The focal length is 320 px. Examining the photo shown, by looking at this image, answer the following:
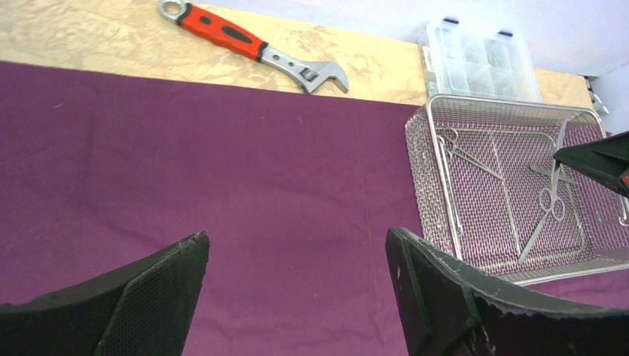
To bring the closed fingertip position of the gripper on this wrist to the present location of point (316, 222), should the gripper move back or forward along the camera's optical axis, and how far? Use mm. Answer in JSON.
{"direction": "forward", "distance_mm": 235}

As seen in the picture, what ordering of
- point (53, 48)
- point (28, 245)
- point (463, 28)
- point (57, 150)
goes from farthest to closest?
point (463, 28) → point (53, 48) → point (57, 150) → point (28, 245)

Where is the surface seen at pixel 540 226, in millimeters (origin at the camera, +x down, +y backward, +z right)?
(72, -497, 348)

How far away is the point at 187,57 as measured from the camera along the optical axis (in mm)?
385

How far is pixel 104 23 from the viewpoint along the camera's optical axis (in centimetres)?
36.3

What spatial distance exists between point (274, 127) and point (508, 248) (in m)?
0.381

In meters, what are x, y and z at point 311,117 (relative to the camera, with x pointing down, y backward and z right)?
(-0.082, -0.416, -0.011)

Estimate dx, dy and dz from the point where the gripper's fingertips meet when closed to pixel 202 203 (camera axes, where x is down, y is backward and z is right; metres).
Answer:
(0.001, -0.198, -0.120)

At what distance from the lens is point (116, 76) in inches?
13.81

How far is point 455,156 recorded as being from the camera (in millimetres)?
477

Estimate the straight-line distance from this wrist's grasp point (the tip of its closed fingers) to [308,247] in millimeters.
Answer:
230

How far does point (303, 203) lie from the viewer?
383mm

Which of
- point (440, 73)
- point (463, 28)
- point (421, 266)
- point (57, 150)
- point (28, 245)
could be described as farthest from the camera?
point (463, 28)

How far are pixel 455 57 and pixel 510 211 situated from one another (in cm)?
25.3

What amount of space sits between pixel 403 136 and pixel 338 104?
0.106m

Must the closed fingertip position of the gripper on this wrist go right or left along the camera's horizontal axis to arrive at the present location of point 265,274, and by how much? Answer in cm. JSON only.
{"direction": "left", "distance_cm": 5.2}

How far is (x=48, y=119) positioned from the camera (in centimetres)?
31.8

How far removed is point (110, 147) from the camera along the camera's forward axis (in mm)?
330

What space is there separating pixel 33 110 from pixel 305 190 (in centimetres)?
29.1

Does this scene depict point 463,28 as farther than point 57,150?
Yes

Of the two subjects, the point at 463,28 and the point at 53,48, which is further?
the point at 463,28

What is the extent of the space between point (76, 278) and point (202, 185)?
0.141 meters

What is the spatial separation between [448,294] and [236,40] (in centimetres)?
39.9

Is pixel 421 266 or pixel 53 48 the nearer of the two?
pixel 421 266

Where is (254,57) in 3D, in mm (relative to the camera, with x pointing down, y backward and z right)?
(-158, -407, -84)

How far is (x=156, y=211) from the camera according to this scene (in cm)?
32.9

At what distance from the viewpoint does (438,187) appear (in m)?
0.388
